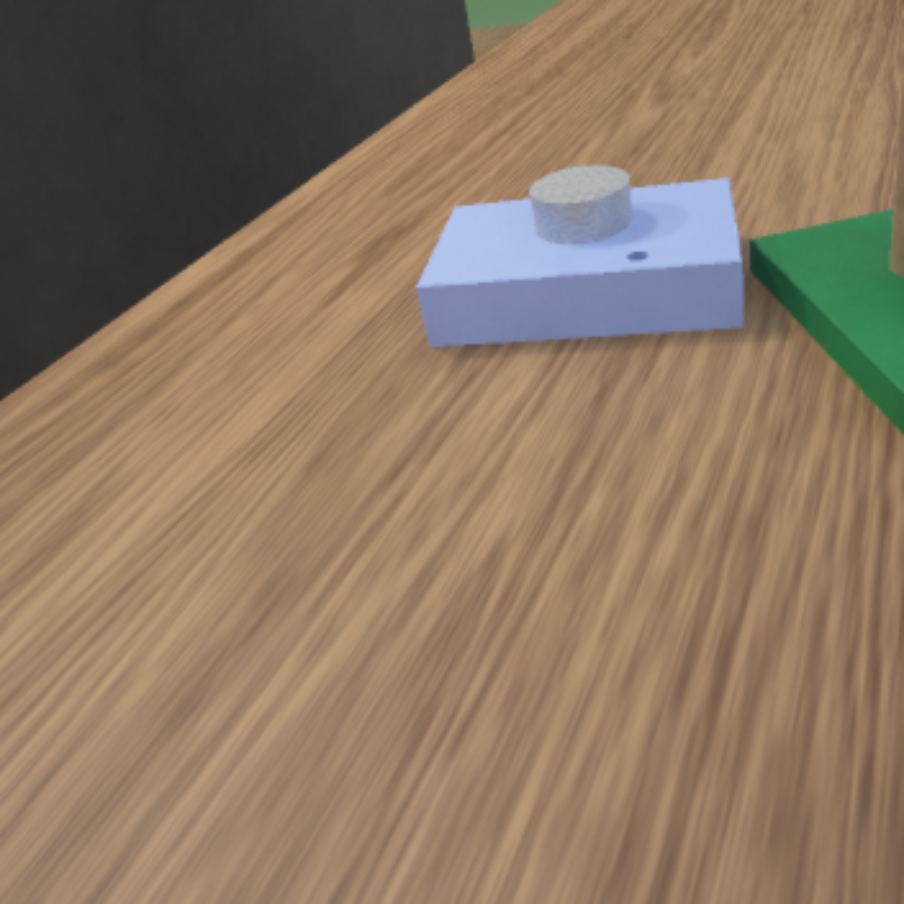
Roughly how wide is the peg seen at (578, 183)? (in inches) 1.2
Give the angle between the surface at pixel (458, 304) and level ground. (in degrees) 90
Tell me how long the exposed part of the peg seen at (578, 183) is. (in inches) 0.5
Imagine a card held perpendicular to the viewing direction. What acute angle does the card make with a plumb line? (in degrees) 36
